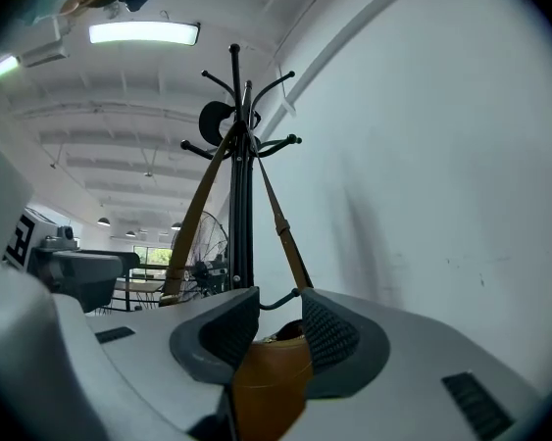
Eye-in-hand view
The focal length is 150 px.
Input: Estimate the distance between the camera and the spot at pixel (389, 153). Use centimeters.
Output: 35.6 centimeters
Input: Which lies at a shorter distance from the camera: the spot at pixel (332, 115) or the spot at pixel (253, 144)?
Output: The spot at pixel (253, 144)
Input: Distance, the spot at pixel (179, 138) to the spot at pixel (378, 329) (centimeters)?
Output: 393.1 centimeters
